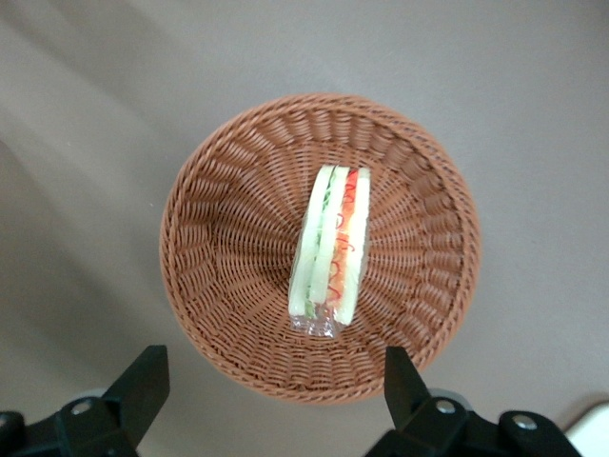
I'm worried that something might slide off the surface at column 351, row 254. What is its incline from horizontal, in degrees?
40
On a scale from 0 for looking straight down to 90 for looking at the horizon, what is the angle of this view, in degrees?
10
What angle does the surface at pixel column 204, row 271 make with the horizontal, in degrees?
62
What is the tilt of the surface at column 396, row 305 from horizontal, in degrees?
3
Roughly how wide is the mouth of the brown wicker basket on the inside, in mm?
274
